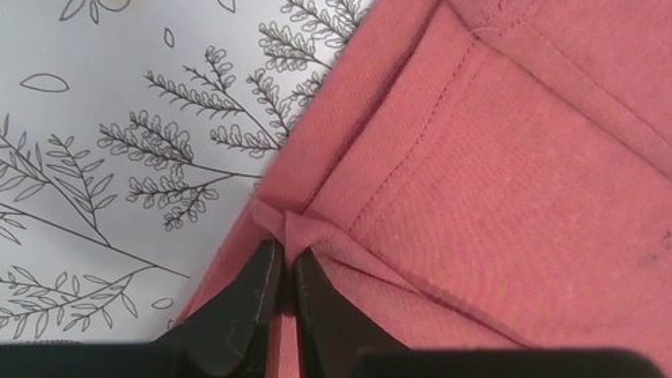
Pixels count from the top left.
> What's the spacing between the jaw tips and the salmon-pink t-shirt @ (544, 161)?
7.9 centimeters
